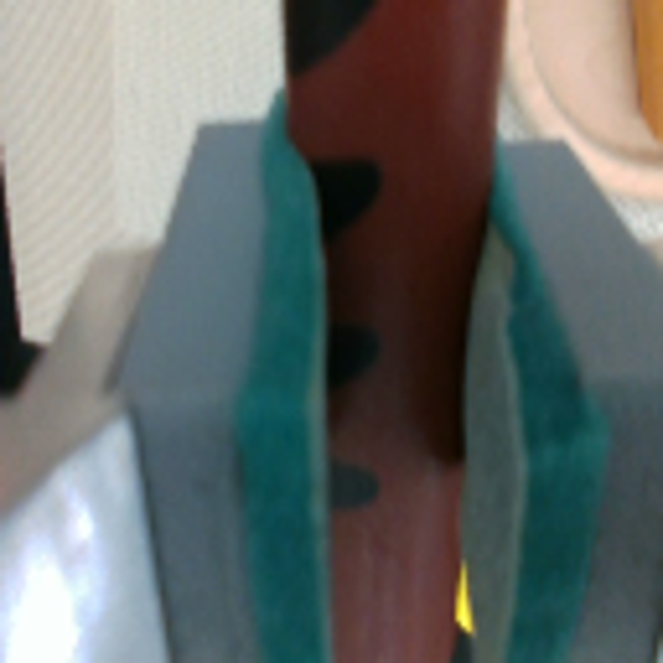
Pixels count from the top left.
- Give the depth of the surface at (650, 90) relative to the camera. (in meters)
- 0.207 m
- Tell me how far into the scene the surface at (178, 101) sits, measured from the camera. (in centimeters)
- 21.6 cm
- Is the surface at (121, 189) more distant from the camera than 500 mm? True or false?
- false
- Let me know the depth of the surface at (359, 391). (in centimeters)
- 7.5 cm
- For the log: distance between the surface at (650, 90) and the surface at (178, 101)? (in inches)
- 6.1 in
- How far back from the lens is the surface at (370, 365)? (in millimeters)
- 74 mm
